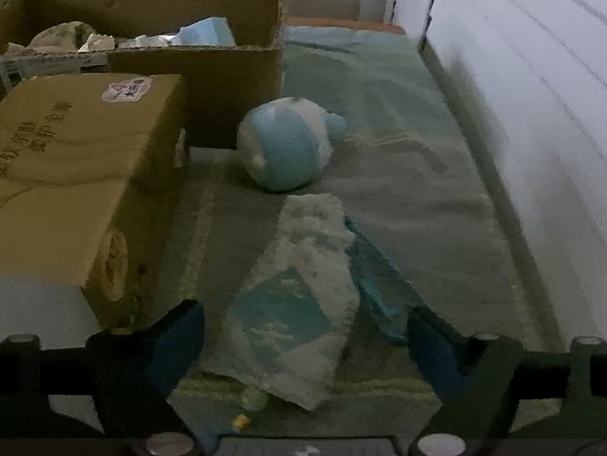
<question>how wide the blue-and-white plush at (286, 139) is?</question>
<answer>The blue-and-white plush at (286, 139) is approximately 4.5 cm in width.</answer>
